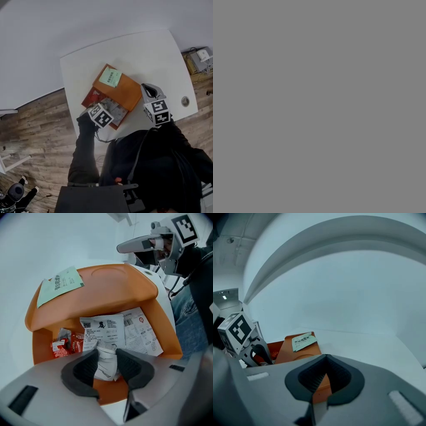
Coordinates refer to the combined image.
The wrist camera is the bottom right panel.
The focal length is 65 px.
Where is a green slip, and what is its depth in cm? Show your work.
Location: (302, 341)
Edge pixels: (292, 346), (314, 335)
Apparent span = √((314 - 292)² + (346 - 335)²) = 25 px
Actual span ≈ 8.8 cm
Depth = focal length · actual span / apparent span = 65 · 8.8 / 25 = 22.9 cm
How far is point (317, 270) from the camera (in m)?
0.403
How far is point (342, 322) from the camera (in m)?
0.449
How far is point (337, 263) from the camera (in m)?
0.343
